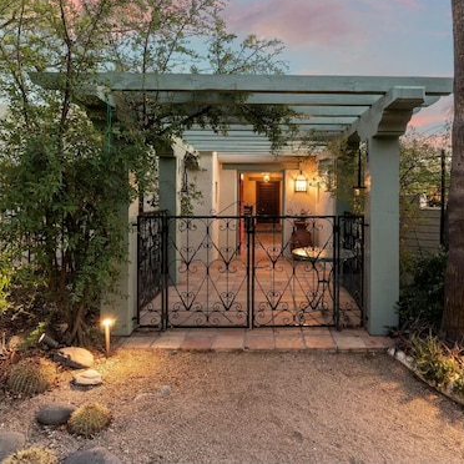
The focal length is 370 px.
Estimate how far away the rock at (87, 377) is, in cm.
316.8
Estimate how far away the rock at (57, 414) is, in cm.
263.7
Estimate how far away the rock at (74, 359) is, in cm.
344.9
